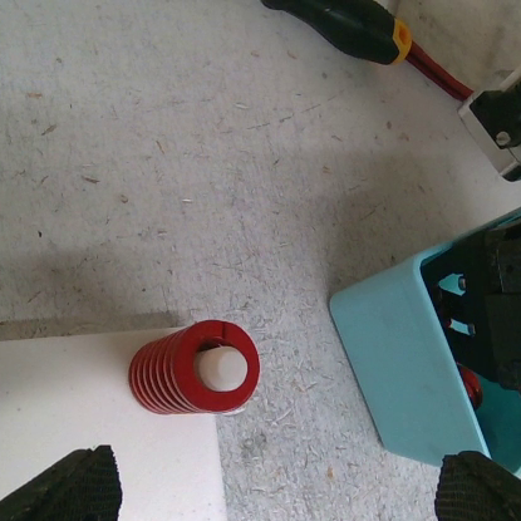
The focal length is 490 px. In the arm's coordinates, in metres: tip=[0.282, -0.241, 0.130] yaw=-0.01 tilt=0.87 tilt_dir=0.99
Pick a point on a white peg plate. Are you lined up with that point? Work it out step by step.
White peg plate: at (23, 428)
Where the gripper would land if lowered vertically: (132, 456)
Error right in the image: about -0.038 m
Error up in the image: about 0.010 m
Image right, in the arm's axes = (cos(yaw), sin(yaw)) = (cos(-0.01), sin(-0.01)) = (1.000, -0.010)
Image up, in the arm's axes = (-sin(yaw), cos(yaw)) = (0.010, 1.000)
Move = error right * image right + error up * image up = -0.038 * (1.000, -0.010) + 0.010 * (0.010, 1.000) = (-0.038, 0.010) m
Goal = tip + move = (0.282, -0.241) + (-0.038, 0.010) = (0.244, -0.231) m
Distance to move = sqrt((-0.038)^2 + 0.010^2) = 0.039 m
Lined up (within 0.02 m)? 0.039 >= 0.02, so no
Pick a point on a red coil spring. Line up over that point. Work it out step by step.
Red coil spring: at (196, 369)
Where the gripper would land if lowered vertically: (132, 456)
Error right in the image: about 0.003 m
Error up in the image: about 0.027 m
Image right, in the arm's axes = (cos(yaw), sin(yaw)) = (cos(-0.01), sin(-0.01)) = (1.000, -0.010)
Image up, in the arm's axes = (-sin(yaw), cos(yaw)) = (0.010, 1.000)
Move = error right * image right + error up * image up = 0.003 * (1.000, -0.010) + 0.027 * (0.010, 1.000) = (0.003, 0.027) m
Goal = tip + move = (0.282, -0.241) + (0.003, 0.027) = (0.285, -0.214) m
Distance to move = sqrt(0.003^2 + 0.027^2) = 0.027 m
Already lined up (within 0.02 m)? 0.027 >= 0.02, so no
